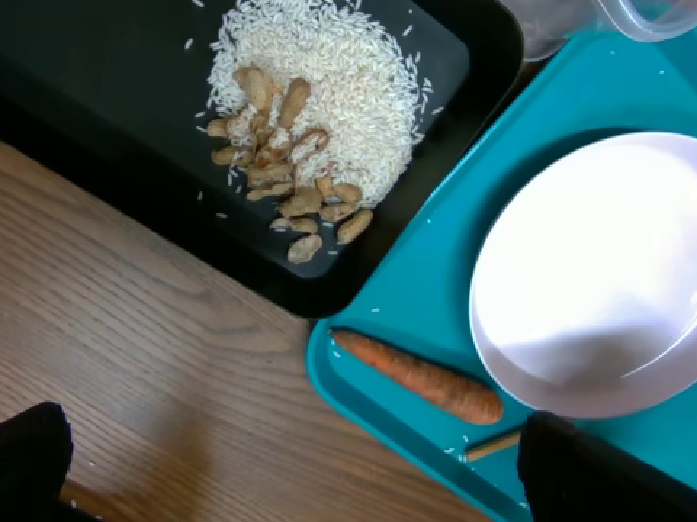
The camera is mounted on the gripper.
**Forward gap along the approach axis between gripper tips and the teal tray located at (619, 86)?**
22.0cm

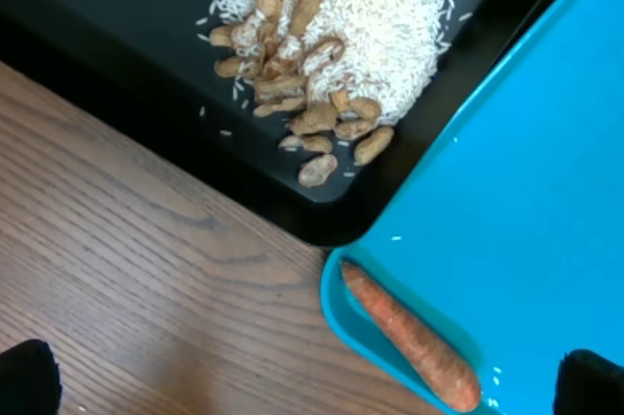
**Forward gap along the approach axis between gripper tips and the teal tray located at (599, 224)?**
19.9cm

